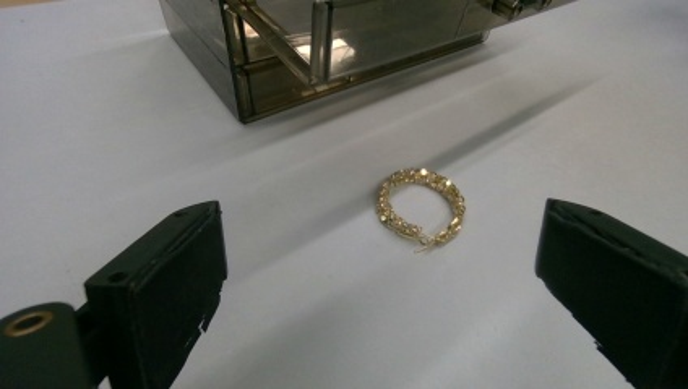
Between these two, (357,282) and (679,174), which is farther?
(679,174)

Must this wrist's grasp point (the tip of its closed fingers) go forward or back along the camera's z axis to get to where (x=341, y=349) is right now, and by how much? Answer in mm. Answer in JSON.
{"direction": "forward", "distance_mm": 23}

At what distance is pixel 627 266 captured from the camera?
0.07 m

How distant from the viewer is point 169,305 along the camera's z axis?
0.06m

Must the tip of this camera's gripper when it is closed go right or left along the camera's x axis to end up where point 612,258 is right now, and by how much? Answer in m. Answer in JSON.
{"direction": "right", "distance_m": 0.044}

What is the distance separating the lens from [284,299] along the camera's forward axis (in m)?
0.15

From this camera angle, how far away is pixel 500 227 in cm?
18.1

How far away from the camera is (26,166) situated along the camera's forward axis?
18.2 centimetres

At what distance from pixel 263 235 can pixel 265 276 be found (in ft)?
0.07

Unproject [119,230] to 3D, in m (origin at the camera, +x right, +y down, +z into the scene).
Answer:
(-0.104, 0.017, 0.162)

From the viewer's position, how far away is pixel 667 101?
274 millimetres

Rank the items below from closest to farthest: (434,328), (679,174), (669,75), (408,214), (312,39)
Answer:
1. (312,39)
2. (434,328)
3. (408,214)
4. (679,174)
5. (669,75)

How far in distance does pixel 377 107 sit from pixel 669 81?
0.852 ft

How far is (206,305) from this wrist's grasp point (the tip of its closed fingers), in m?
0.06

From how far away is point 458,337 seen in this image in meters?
0.14

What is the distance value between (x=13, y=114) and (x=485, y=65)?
1.069 ft

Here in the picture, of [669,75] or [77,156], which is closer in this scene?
[77,156]

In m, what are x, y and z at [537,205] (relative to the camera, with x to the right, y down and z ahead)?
(0.107, 0.006, 0.193)

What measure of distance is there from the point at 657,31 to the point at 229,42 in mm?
433

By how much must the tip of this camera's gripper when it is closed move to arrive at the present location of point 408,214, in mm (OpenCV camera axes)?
(23, 3, 68)

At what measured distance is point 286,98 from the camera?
22.2cm

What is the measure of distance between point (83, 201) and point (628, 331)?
0.21m

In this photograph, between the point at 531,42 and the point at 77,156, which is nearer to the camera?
the point at 77,156

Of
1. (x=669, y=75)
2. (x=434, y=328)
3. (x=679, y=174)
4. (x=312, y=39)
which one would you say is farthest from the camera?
(x=669, y=75)

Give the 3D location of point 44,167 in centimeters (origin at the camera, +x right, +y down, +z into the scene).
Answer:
(-15.7, -1.4, 18.2)

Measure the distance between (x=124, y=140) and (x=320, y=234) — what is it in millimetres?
128

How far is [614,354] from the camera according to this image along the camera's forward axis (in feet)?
0.23
